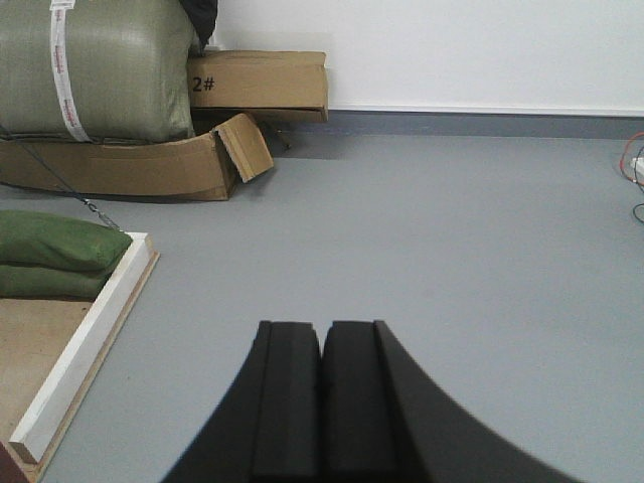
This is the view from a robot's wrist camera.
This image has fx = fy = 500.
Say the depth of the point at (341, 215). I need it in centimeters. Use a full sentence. The camera is separated from the point at (341, 215) by 173 cm.
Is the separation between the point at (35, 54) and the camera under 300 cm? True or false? true
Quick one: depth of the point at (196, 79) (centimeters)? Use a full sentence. Measured from the camera, the point at (196, 79) is 184 cm away.
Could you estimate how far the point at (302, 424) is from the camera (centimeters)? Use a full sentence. Seen from the camera, the point at (302, 424) lies at a depth of 10 cm.
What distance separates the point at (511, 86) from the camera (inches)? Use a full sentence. The estimated depth of the point at (511, 86) from the camera is 81 in.
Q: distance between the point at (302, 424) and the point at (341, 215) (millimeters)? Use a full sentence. Taking depth into account, the point at (302, 424) and the point at (341, 215) are 1635 mm apart.
